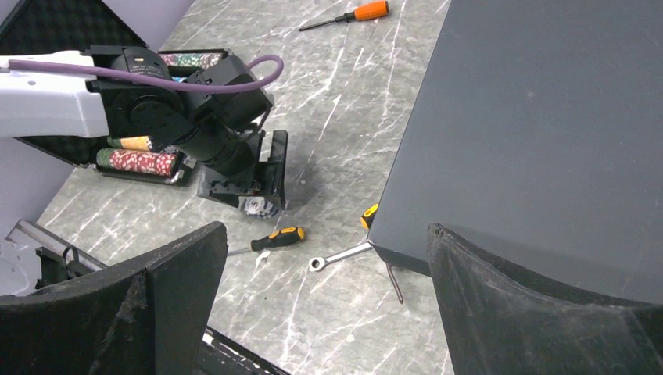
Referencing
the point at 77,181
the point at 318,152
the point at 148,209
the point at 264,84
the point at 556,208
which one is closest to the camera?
the point at 556,208

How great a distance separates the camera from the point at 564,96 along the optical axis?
0.166 metres

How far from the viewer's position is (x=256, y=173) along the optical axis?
0.465 m

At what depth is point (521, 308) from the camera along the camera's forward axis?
7.0 cm

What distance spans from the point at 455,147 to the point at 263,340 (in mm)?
410

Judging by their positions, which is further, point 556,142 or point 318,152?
point 318,152

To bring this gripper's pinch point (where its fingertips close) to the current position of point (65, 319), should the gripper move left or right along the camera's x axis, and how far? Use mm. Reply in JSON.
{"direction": "left", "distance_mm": 45}

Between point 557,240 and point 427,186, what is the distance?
5.9 centimetres

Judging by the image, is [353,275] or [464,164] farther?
[353,275]

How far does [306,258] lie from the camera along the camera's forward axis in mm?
499

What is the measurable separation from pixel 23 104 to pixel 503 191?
35.7 centimetres

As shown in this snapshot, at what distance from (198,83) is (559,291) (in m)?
0.373

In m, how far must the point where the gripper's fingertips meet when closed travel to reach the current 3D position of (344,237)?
0.353

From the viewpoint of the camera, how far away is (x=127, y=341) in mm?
80

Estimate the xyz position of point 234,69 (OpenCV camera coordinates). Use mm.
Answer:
(-107, -121, 351)

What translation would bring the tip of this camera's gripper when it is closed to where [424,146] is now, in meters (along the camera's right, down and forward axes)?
(0.051, -0.039, 0.026)

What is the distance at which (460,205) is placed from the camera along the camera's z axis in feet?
0.521

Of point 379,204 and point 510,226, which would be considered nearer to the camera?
point 510,226

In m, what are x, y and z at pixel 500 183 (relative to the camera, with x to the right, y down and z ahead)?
(0.076, -0.001, 0.158)

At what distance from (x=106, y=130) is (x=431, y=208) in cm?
30.1

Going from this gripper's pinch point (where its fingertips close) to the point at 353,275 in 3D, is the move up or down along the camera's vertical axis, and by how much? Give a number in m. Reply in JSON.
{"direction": "down", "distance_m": 0.105}

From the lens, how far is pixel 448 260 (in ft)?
0.384

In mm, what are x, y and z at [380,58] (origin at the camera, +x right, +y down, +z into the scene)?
(78, -230, 614)

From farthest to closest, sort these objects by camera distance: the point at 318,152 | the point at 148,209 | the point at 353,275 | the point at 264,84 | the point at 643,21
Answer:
1. the point at 148,209
2. the point at 318,152
3. the point at 353,275
4. the point at 264,84
5. the point at 643,21

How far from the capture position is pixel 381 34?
63.8cm

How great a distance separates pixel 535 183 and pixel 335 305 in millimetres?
360

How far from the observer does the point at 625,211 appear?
0.457 feet
